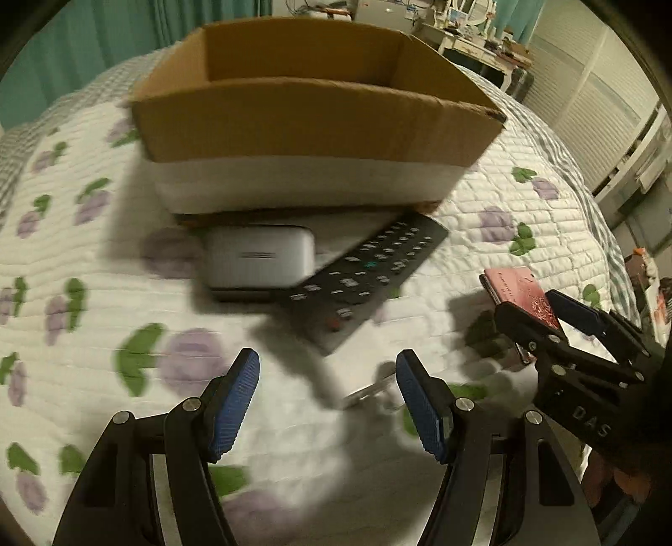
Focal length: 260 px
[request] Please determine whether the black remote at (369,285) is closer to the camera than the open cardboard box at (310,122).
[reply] Nope.
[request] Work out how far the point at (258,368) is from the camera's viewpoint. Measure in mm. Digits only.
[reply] 113
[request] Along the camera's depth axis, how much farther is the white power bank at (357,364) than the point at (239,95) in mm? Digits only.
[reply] 46
